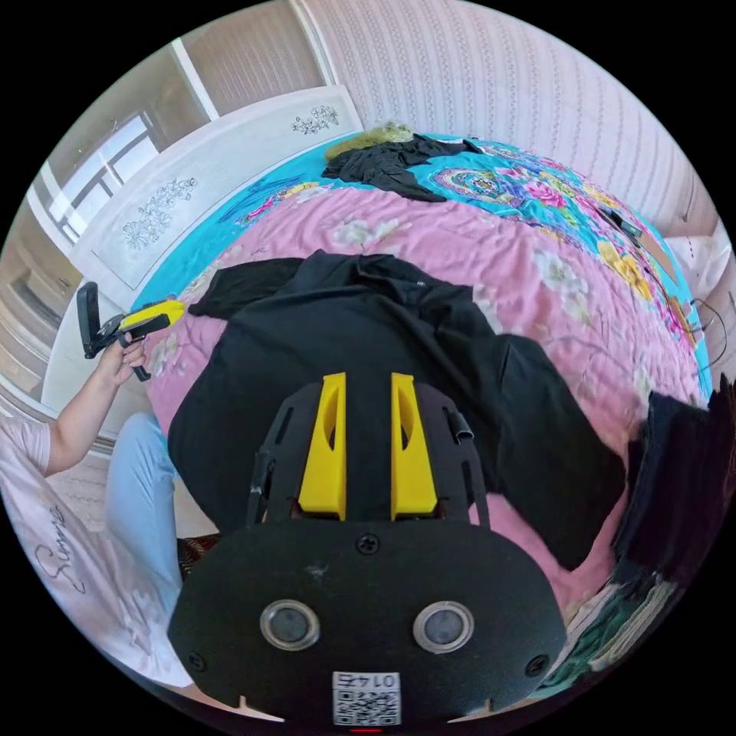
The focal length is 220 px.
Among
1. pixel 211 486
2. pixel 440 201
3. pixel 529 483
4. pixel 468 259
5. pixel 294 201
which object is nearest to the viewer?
pixel 529 483

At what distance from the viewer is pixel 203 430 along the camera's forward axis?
0.28 metres

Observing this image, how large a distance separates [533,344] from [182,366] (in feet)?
1.98

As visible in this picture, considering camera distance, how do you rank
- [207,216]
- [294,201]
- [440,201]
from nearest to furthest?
[440,201] → [294,201] → [207,216]

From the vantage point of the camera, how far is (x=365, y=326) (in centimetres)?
29.1

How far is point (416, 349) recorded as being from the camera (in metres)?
0.27

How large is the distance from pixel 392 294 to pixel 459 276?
0.370 feet

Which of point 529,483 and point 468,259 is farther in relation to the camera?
point 468,259

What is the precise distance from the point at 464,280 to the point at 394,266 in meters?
0.11

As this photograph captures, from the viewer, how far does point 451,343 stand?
0.836 ft

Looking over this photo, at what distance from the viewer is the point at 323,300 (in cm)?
32.0

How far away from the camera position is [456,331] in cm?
26.0

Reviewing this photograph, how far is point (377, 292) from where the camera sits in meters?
0.31

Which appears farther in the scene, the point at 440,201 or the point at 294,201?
the point at 294,201

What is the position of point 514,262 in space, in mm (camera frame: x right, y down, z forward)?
(248, -188, 285)

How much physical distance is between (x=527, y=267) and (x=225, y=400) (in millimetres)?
532

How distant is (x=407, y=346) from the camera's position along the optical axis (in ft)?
0.89

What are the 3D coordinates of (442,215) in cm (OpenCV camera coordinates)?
(15.6, -32.5, 35.7)

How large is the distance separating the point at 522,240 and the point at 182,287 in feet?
2.98

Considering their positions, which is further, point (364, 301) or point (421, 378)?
point (364, 301)

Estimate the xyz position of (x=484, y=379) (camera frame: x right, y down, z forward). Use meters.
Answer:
(0.133, 0.005, 0.224)

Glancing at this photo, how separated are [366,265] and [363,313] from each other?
91 mm

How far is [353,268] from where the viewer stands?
0.33m
